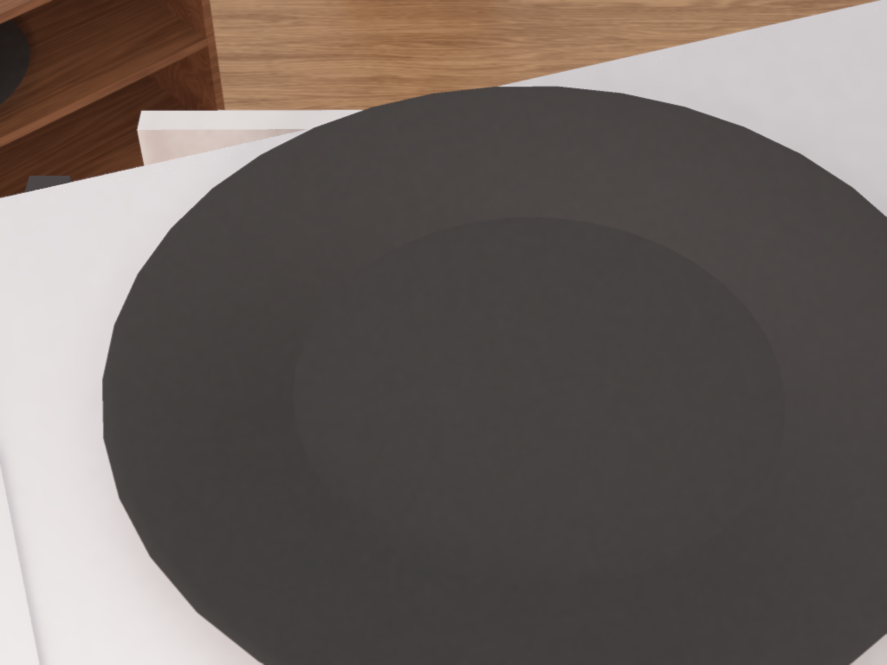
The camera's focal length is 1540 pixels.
- depth at the surface at column 190, row 176 (centimeters): 50.7
- farther from lens, the surface at column 92, row 168 or the plate located at column 515, row 392: surface at column 92, row 168
- the surface at column 647, row 21 depth value (centimeters): 271.4
- measured depth of the surface at column 812, row 36 (centimeters): 55.7
- lens-to-surface at column 750, row 352 distance (centimeters): 44.5
- the surface at column 860, row 471 distance from lens (centimeters): 40.6
- the surface at column 490, row 161 camera depth (centimeters): 49.5
- d(the surface at column 812, row 36, the plate located at column 515, row 392) (centimeters): 20.8
